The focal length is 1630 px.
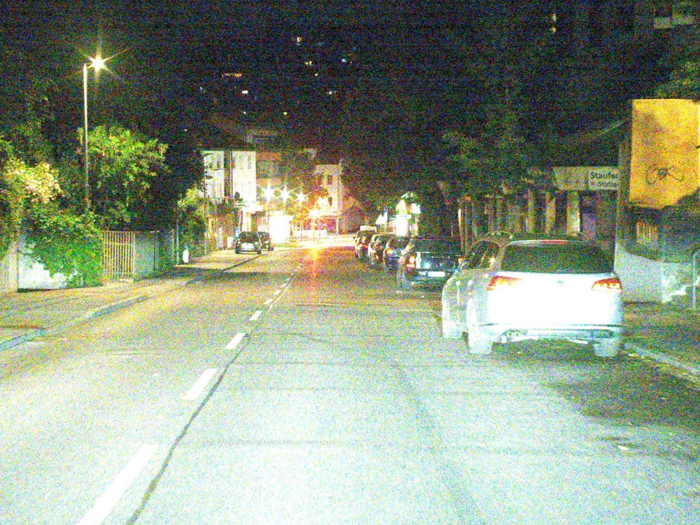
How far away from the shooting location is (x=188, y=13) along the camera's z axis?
51.4 m

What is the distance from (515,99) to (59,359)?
3046cm

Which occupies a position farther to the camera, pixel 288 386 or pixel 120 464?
pixel 288 386

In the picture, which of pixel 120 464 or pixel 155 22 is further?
pixel 155 22

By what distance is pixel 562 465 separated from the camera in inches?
420

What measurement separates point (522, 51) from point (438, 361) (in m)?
24.7

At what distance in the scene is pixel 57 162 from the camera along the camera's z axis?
46458 mm

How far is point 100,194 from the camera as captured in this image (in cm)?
4993

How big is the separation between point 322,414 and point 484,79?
127 feet

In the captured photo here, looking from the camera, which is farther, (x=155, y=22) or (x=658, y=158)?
(x=155, y=22)

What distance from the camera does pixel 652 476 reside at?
10.2 m

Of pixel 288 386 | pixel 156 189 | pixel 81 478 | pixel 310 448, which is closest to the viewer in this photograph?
pixel 81 478

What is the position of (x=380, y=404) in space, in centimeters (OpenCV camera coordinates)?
(27, 121, 1405)

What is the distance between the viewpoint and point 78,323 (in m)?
26.7

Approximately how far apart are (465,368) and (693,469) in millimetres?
7246

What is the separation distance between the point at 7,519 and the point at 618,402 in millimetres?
7319

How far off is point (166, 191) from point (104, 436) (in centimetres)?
4836

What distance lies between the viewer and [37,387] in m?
15.8

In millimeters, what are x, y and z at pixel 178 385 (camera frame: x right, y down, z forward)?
(-1649, 1176, 15630)

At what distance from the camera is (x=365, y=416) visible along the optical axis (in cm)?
1308

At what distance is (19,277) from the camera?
126 feet

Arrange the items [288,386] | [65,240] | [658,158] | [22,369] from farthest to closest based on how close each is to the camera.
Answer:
[65,240] > [658,158] > [22,369] > [288,386]

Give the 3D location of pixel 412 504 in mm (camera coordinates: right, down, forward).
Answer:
(348, 1333, 9034)
